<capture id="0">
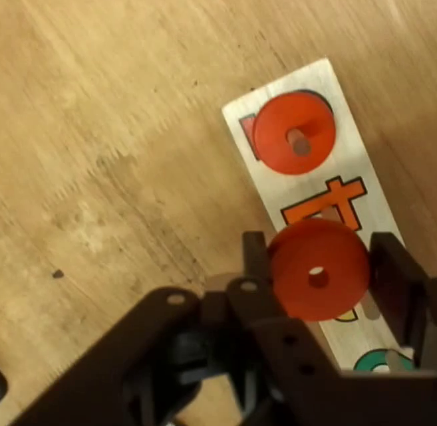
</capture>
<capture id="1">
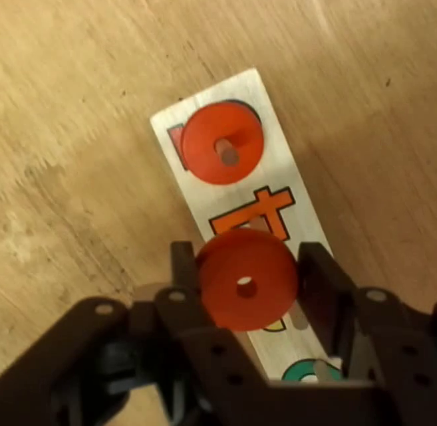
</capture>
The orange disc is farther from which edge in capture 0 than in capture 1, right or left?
left
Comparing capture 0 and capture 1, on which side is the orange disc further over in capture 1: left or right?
left
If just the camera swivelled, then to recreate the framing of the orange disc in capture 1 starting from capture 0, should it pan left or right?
right
